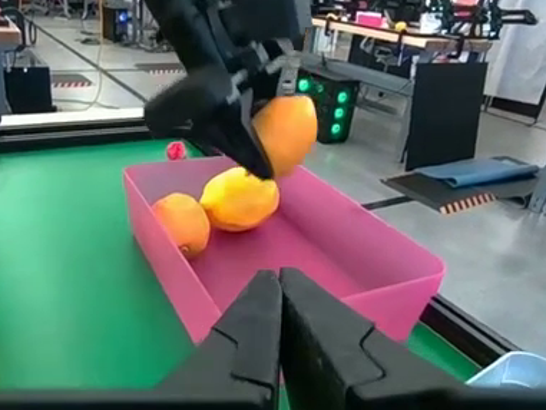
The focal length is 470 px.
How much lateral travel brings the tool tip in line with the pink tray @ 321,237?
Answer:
8.7 cm to the right
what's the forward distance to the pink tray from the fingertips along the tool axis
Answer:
33.3 cm
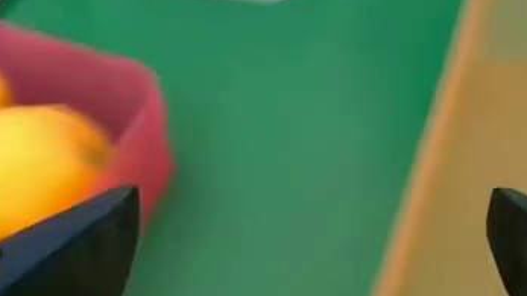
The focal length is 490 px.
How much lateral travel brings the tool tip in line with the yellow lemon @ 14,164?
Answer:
12.5 cm to the left
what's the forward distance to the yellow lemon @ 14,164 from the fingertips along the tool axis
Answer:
10.2 cm
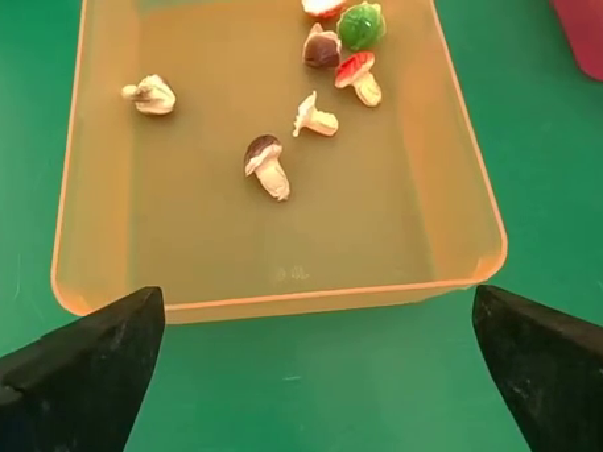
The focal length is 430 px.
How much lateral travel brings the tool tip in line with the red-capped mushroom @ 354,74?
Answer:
3.9 cm to the right
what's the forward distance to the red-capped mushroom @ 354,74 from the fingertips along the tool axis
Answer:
19.2 cm
